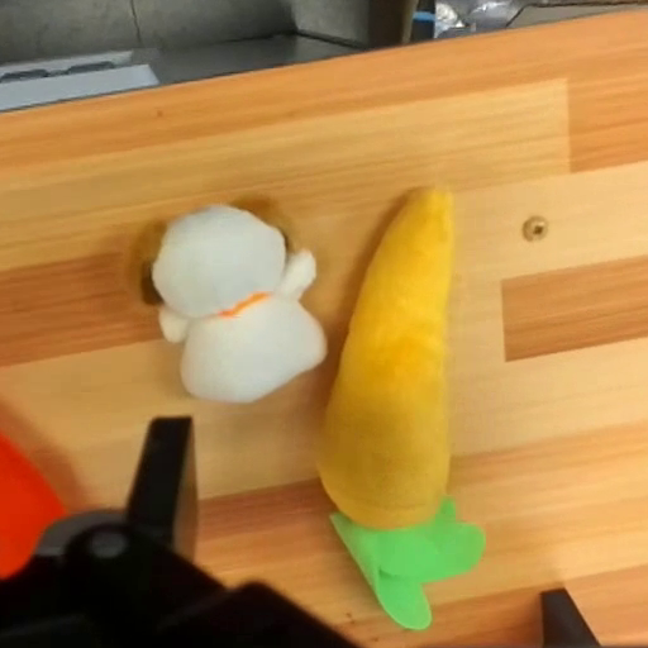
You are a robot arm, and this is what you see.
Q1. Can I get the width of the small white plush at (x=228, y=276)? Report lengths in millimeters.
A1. 45

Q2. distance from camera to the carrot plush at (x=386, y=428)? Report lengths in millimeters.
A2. 290

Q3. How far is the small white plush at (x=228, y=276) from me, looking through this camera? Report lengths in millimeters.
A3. 260

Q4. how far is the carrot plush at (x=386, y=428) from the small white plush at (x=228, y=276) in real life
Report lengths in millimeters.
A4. 72

